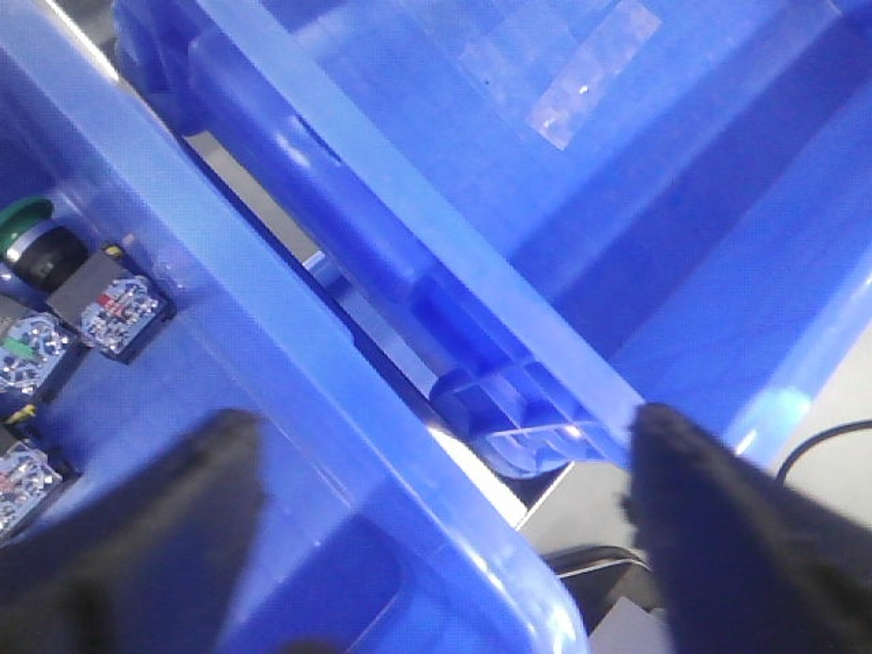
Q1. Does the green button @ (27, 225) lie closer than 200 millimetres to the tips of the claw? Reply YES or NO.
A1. NO.

